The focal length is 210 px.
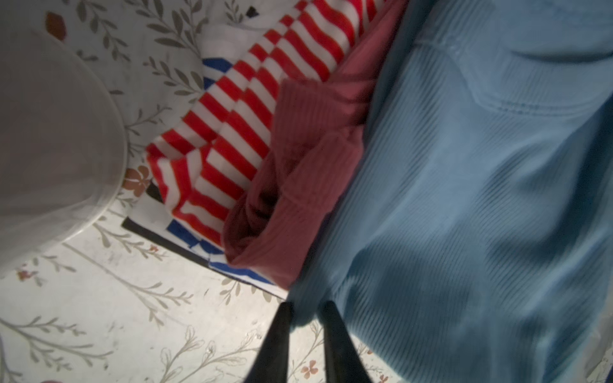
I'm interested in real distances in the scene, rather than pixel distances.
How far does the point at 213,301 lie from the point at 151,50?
0.127 m

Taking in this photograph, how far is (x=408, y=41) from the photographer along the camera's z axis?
0.077 metres

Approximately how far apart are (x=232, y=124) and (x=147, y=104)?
0.192 ft

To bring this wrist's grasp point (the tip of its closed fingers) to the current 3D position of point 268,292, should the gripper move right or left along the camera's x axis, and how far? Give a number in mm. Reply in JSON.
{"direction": "left", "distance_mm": 23}

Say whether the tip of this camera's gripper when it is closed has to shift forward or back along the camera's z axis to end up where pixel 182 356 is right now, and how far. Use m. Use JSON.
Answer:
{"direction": "forward", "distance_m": 0.031}

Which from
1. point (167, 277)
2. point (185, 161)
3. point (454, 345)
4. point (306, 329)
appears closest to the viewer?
point (185, 161)

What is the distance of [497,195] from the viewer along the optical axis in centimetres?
10.1

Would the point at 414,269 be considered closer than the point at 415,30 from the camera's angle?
No

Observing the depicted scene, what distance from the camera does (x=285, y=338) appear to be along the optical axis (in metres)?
0.073

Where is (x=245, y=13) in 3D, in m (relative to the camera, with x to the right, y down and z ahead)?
(-0.032, -0.086, 0.111)

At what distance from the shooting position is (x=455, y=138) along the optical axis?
0.083 metres

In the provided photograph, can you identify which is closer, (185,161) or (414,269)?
(185,161)

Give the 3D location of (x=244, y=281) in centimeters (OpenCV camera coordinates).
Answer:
(-3.6, 4.9, 12.4)

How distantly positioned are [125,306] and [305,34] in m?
0.148

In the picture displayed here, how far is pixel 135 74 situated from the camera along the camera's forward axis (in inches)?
3.88

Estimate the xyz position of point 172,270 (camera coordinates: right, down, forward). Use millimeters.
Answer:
(-73, 41, 117)

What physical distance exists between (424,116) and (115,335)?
174mm

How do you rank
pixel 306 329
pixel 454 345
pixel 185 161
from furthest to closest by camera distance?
pixel 306 329 → pixel 454 345 → pixel 185 161

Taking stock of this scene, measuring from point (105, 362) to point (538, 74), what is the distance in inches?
9.35

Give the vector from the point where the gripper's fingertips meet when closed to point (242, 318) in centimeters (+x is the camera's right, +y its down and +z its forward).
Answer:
(-4.1, 2.5, 4.1)

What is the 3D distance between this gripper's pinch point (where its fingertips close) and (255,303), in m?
0.057

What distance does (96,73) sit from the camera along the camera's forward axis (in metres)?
0.094

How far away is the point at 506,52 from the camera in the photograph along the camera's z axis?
0.082 metres

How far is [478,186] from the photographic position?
0.099 m

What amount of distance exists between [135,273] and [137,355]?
0.045 metres

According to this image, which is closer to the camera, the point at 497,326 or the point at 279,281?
the point at 279,281

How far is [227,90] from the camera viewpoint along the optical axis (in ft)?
0.273
